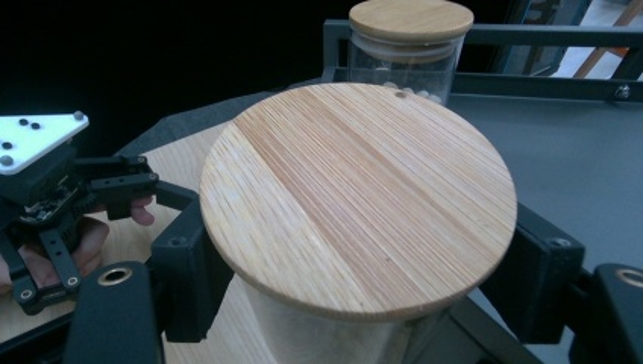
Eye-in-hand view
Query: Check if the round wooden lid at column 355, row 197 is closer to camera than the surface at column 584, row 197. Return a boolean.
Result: True
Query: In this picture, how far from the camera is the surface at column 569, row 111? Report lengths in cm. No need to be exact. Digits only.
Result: 25
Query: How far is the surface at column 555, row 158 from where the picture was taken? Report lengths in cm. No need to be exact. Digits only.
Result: 22
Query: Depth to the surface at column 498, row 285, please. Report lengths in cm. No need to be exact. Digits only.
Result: 8
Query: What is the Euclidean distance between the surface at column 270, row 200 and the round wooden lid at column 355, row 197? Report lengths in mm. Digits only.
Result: 17
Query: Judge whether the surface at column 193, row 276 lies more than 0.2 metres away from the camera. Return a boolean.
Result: False
